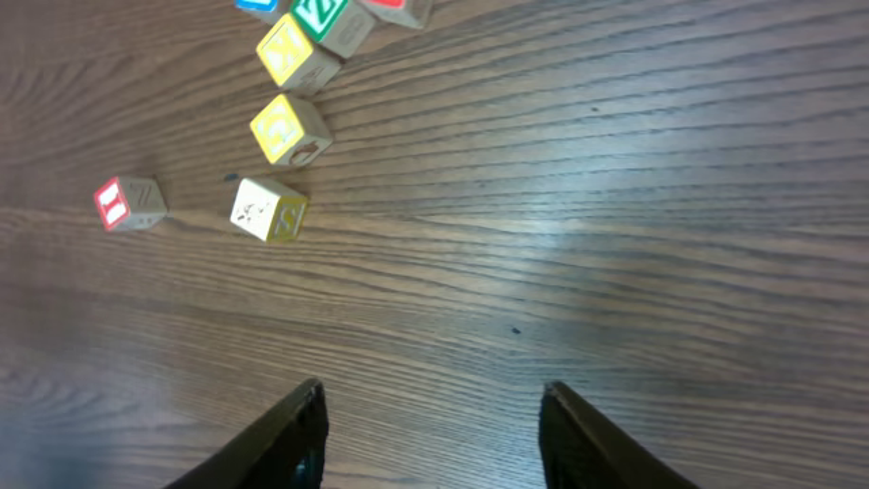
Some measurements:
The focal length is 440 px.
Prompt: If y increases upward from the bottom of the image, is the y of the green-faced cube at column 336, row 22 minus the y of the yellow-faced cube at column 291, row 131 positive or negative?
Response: Positive.

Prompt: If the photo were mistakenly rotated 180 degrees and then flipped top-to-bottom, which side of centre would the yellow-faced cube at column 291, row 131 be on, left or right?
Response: Right.

